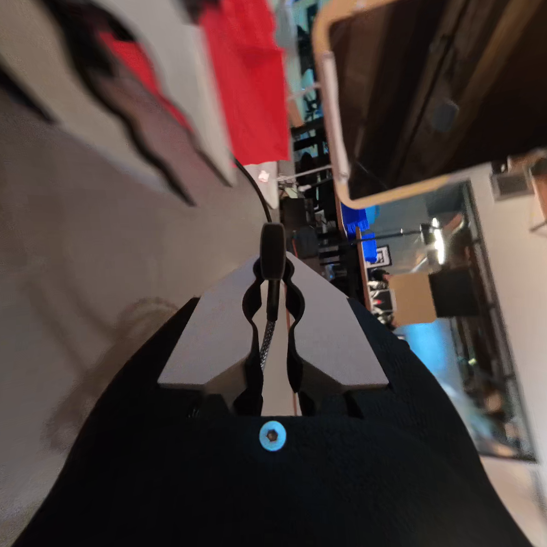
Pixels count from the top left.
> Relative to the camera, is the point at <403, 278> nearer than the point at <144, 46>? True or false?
False
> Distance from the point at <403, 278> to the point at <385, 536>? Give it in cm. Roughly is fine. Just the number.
178
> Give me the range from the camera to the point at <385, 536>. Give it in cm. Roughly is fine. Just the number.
4
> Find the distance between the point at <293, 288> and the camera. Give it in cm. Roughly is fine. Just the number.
10
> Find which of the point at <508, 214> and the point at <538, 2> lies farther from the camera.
point at <508, 214>
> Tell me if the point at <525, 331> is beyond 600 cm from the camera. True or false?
False
